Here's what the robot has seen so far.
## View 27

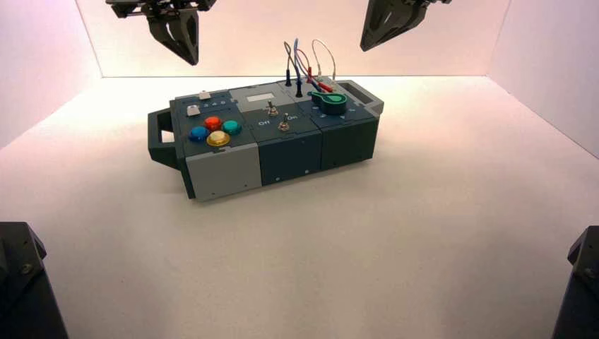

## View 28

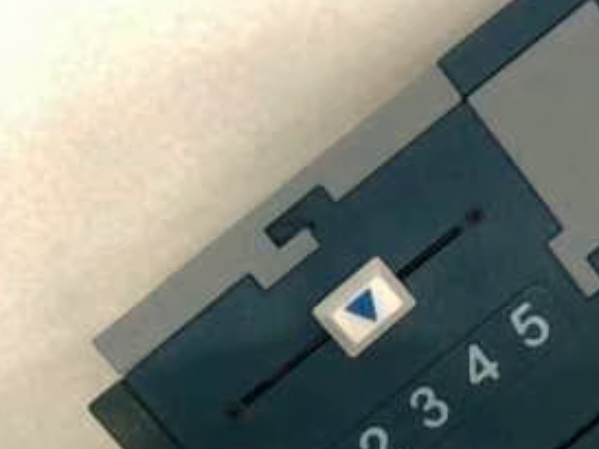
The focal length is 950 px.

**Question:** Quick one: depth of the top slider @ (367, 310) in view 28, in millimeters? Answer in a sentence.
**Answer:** The distance between the lens and the top slider @ (367, 310) in view 28 is 215 millimeters.

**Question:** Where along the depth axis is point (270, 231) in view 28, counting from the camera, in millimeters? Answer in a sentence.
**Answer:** Relative to the camera, point (270, 231) in view 28 sits at a depth of 216 millimeters.

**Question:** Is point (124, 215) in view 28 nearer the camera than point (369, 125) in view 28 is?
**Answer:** no

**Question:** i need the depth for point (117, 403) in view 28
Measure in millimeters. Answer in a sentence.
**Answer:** In camera coordinates, point (117, 403) in view 28 has a depth of 216 millimeters.

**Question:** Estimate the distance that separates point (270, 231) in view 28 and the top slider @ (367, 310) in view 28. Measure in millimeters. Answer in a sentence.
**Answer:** Measured in 3D, the distance from point (270, 231) in view 28 to the top slider @ (367, 310) in view 28 is 28 millimeters.

